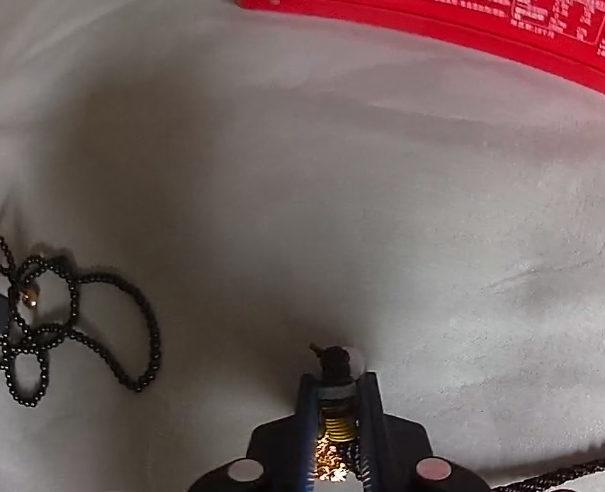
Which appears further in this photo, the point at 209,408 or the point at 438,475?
the point at 209,408

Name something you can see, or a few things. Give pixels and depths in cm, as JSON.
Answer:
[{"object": "gold pendant", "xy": [332, 429], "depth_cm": 10.9}]

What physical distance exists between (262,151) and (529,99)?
105 millimetres

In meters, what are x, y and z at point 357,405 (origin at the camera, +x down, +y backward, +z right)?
(0.040, -0.105, 0.014)

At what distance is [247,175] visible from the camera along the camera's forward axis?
16.1cm

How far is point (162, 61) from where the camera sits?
0.200m

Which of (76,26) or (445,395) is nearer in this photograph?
(445,395)

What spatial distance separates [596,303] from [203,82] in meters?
0.180

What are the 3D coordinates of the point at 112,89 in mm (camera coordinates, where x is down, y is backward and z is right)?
(-82, -203, -100)

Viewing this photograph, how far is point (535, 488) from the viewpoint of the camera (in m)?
0.098

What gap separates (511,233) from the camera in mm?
129

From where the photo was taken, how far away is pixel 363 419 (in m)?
0.093

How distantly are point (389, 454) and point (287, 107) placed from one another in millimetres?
134

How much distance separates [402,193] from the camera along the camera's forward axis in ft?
0.468

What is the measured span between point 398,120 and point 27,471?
21.0 centimetres

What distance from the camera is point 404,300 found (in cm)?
13.0

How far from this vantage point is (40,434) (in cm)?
14.6

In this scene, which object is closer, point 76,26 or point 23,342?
point 23,342
